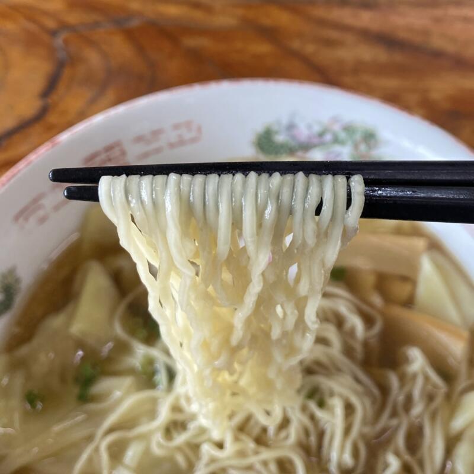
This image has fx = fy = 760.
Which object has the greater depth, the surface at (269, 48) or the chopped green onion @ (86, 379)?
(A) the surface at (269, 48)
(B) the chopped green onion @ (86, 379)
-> (A)
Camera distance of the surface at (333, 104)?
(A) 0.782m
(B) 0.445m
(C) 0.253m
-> (C)
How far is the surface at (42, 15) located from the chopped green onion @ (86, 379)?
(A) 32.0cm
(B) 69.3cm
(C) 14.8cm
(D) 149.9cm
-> (C)
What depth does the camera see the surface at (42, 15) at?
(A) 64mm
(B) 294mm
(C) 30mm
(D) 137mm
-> (B)
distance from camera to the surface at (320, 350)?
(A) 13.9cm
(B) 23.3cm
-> (B)
